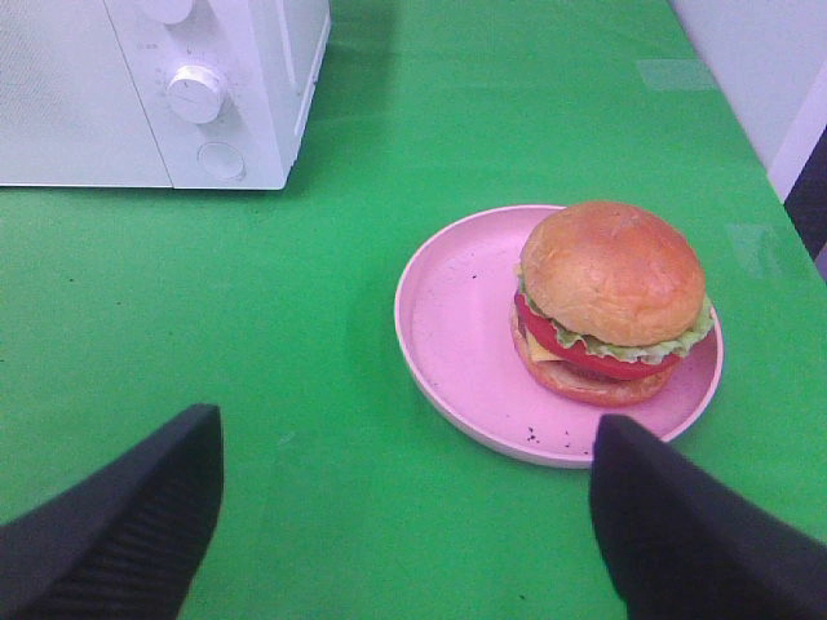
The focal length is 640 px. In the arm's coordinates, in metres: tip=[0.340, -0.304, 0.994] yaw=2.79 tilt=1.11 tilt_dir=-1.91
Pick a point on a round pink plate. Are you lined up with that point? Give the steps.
Round pink plate: at (459, 317)
Spot straight below the gripper: below the picture
Error right in the picture ≈ 0.032 m
Error up in the picture ≈ 0.230 m
Picture right, in the arm's axes = (cos(yaw), sin(yaw)) = (cos(2.79), sin(2.79)) = (-0.939, 0.344)
Picture up, in the arm's axes = (-sin(yaw), cos(yaw)) = (-0.344, -0.939)
Move = error right × picture right + error up × picture up = 0.032 × (-0.939, 0.344) + 0.230 × (-0.344, -0.939) = (-0.109, -0.205) m
Target = tip + move = (0.340, -0.304) + (-0.109, -0.205) = (0.231, -0.509) m
Distance to move = √((-0.109)² + (-0.205)²) = 0.232 m
Lined up (within 0.02 m)? 0.232 ≥ 0.02, so no
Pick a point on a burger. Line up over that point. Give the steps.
Burger: at (610, 301)
Spot straight below the gripper: below the picture
Error right in the picture ≈ 0.104 m
Error up in the picture ≈ 0.168 m
Picture right, in the arm's axes = (cos(yaw), sin(yaw)) = (cos(2.79), sin(2.79)) = (-0.939, 0.344)
Picture up, in the arm's axes = (-sin(yaw), cos(yaw)) = (-0.344, -0.939)
Move = error right × picture right + error up × picture up = 0.104 × (-0.939, 0.344) + 0.168 × (-0.344, -0.939) = (-0.155, -0.122) m
Target = tip + move = (0.340, -0.304) + (-0.155, -0.122) = (0.185, -0.426) m
Distance to move = √((-0.155)² + (-0.122)²) = 0.197 m
Lined up to begin with (within 0.02 m)? 0.197 ≥ 0.02, so no
